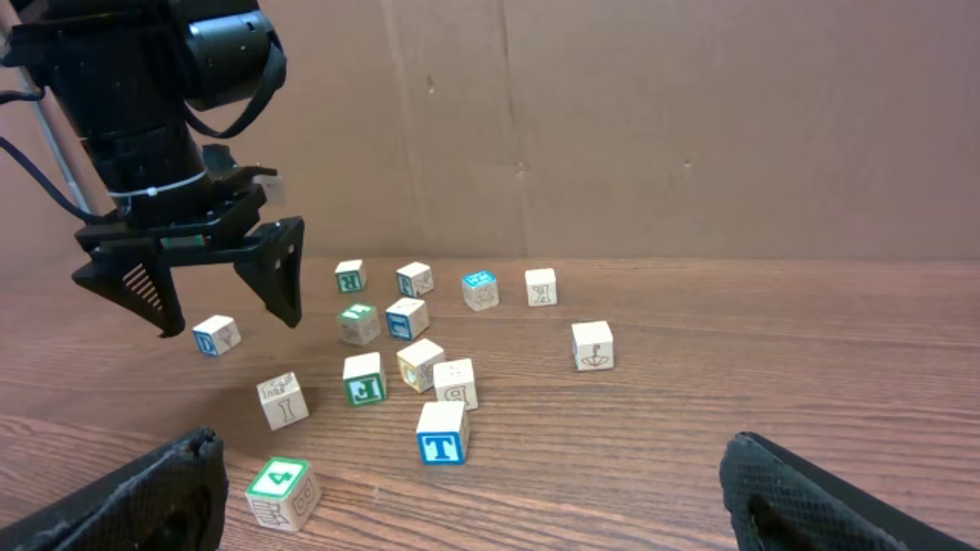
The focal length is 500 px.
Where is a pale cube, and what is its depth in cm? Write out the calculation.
Position in the image: (216, 331)
Edge pixels: (197, 345), (234, 326)
Size in pixels = √((234 − 197)² + (345 − 326)²) = 42 px
Real size ≈ 4.1 cm
Depth = focal length × real size ÷ size in pixels = 500 × 4.1 ÷ 42 = 48.8 cm
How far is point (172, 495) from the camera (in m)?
0.079
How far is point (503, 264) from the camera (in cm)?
63.5
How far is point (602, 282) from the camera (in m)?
0.558
